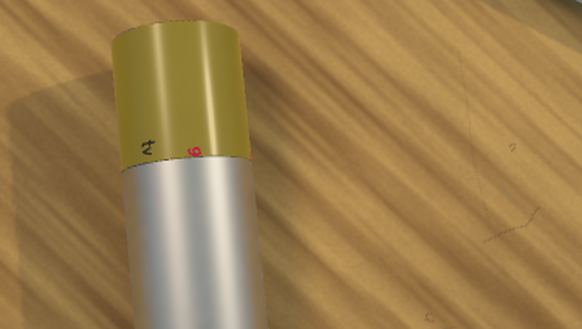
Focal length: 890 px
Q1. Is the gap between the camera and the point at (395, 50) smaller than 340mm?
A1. yes

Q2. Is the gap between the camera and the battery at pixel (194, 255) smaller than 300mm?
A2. yes

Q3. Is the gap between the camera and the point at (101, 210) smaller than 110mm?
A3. no

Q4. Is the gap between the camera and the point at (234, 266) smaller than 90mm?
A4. no

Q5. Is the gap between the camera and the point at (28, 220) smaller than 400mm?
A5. yes

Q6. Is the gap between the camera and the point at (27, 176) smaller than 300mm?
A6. yes

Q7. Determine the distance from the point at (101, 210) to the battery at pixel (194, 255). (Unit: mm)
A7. Roughly 28mm in a straight line.

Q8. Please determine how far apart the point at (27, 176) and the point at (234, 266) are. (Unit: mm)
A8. About 43mm.

